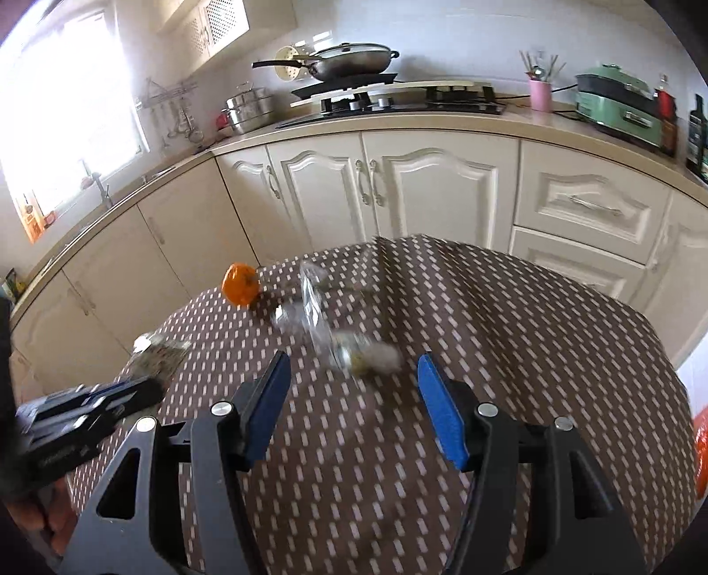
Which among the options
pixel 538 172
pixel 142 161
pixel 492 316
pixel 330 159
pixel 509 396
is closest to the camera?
pixel 509 396

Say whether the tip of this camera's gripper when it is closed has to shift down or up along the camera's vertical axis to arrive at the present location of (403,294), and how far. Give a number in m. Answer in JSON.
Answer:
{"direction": "up", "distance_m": 0.032}

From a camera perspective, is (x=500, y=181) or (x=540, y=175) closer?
(x=540, y=175)

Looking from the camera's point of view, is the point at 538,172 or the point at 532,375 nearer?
the point at 532,375

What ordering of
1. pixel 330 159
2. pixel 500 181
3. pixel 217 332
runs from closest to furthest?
pixel 217 332 → pixel 500 181 → pixel 330 159

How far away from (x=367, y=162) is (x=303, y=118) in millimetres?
454

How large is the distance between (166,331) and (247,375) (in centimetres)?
14.9

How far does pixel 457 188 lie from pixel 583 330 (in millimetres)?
555

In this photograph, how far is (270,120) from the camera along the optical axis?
129.1 cm

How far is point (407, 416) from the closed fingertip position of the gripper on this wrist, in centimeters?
5.7

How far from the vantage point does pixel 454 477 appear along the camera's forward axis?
0.117 meters

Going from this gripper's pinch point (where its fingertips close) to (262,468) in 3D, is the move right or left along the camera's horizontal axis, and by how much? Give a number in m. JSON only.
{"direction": "left", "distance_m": 0.058}

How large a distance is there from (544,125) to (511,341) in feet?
1.786

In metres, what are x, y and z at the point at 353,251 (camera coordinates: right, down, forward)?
(0.001, -0.041, 0.295)

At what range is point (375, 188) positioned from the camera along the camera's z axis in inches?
30.03

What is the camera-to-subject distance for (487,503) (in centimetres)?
3.8

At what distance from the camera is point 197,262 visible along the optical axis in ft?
3.845

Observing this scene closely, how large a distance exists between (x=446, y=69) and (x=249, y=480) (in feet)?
4.214

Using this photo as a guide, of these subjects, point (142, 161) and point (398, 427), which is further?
point (142, 161)

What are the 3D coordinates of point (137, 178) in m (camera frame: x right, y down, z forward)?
(-1.292, -0.669, 1.163)

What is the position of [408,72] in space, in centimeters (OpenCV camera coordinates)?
(23.8, -92.9, 88.3)

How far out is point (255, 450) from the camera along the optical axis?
6.5cm

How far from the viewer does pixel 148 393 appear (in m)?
0.130

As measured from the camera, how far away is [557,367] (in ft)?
0.478

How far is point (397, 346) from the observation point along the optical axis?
0.621ft

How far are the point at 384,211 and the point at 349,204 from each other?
0.419 ft

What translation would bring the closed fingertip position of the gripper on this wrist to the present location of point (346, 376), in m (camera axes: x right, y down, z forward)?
(-0.005, 0.023, 0.053)
